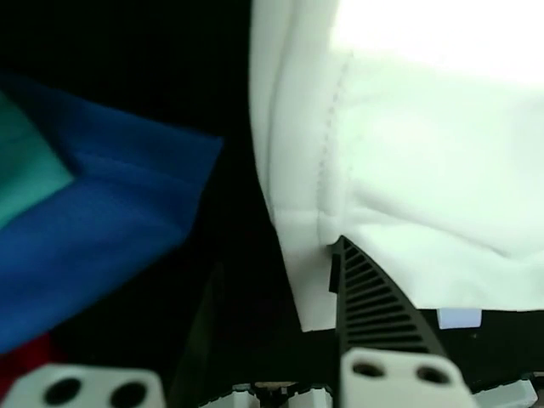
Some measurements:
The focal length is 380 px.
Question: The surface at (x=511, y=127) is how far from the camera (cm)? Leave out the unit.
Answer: 12.9

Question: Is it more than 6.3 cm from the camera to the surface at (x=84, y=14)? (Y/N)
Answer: Y

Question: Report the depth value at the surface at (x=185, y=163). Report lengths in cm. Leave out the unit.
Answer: 11.4

